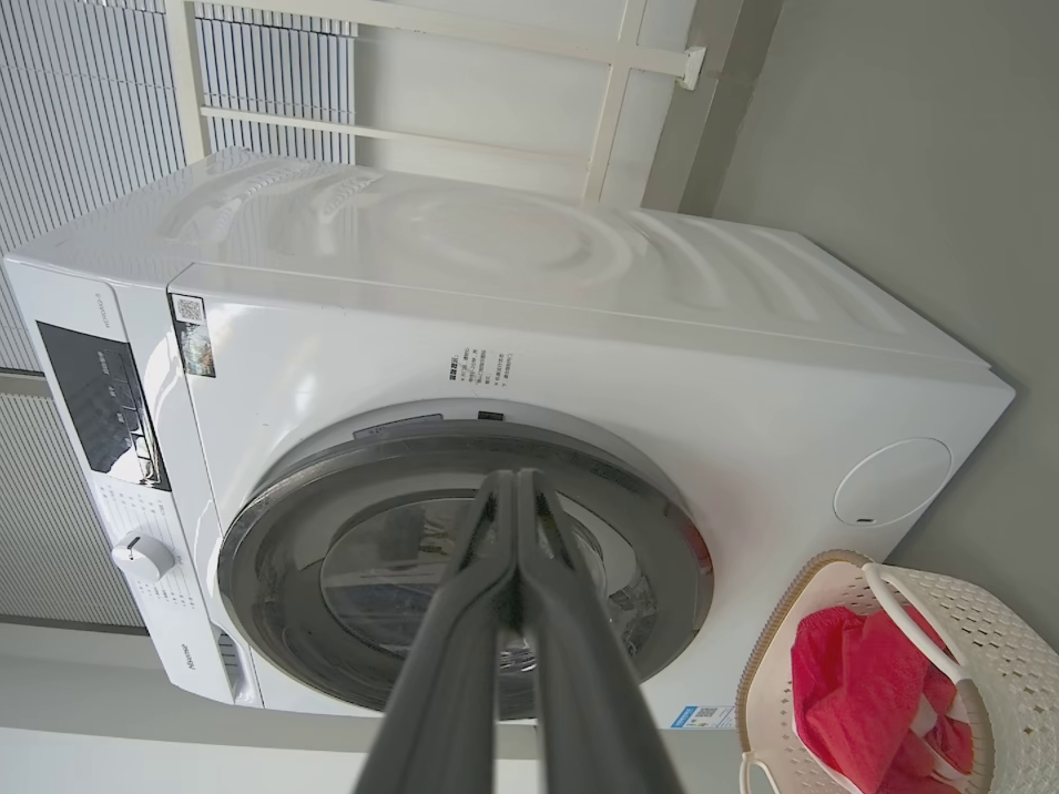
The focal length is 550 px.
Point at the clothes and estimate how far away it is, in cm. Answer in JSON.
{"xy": [854, 700], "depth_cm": 43.2}
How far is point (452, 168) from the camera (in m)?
1.210
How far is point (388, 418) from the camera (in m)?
0.437
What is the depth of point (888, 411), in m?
0.454
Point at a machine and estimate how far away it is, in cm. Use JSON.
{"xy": [567, 332], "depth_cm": 42.4}
